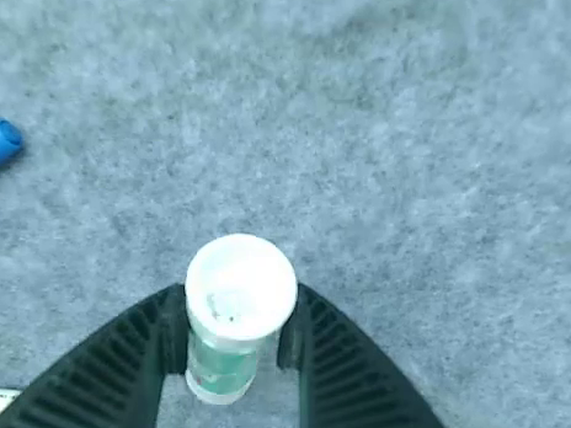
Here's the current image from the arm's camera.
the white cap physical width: 2.4cm
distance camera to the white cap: 11.4cm
